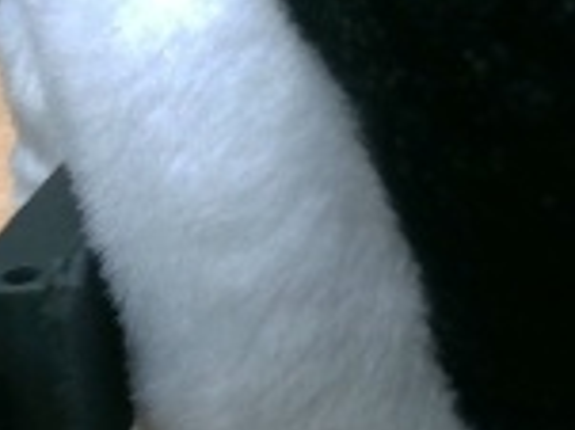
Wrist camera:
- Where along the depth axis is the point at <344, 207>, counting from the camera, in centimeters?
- approximately 6.9 cm
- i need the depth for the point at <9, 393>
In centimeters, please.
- approximately 7.9 cm
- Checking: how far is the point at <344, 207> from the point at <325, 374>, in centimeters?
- approximately 1.5 cm
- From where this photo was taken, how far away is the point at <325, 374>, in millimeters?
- approximately 71 mm
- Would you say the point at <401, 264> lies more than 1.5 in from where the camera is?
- yes
